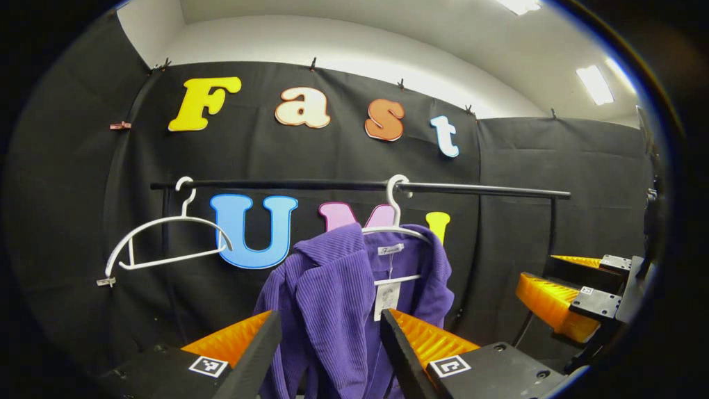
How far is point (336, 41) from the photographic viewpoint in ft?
3.527

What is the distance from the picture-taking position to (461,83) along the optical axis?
1370 millimetres

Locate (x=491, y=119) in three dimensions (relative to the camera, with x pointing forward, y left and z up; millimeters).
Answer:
(1228, -958, 627)

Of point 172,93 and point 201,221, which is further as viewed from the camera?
point 172,93

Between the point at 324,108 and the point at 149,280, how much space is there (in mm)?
1141

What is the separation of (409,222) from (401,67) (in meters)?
1.116

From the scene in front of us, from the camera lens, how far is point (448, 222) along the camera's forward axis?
1.050 m

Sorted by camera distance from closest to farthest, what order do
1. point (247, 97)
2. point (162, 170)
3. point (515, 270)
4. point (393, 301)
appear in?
point (393, 301)
point (162, 170)
point (247, 97)
point (515, 270)

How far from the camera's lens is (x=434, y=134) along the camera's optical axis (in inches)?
43.51

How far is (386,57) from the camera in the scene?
1.183 m

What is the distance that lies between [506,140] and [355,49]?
1153 mm

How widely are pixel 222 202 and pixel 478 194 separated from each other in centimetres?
77.6

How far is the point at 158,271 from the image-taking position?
0.568 m

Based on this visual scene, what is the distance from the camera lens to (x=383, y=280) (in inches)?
13.85

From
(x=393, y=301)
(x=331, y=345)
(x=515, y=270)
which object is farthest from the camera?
(x=515, y=270)

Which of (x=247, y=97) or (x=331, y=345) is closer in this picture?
(x=331, y=345)

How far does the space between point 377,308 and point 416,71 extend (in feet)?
5.070

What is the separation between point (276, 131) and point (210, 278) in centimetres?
70.9

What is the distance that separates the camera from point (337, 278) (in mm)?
256

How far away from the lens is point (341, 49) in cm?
106.9

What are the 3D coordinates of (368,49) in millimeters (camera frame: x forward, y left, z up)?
(1151, -129, 1127)

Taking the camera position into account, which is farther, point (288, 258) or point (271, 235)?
point (271, 235)

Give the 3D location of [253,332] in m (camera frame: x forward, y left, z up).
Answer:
(0.096, 0.056, -0.087)
